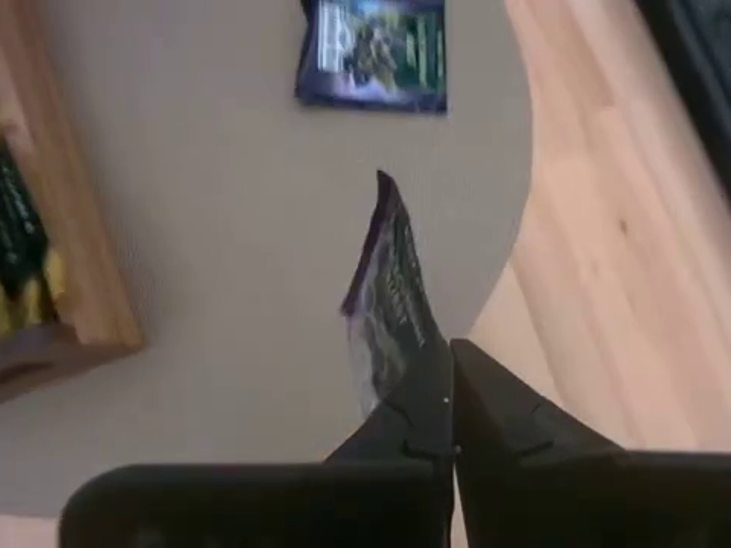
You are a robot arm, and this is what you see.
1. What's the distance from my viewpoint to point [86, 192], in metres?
0.220 m.
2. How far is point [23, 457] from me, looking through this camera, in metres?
0.207 m.
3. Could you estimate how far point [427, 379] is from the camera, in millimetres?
82 mm.
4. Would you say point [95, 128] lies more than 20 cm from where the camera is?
Yes.
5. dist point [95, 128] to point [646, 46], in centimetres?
29.5 cm.
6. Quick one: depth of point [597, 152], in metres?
0.256 m.
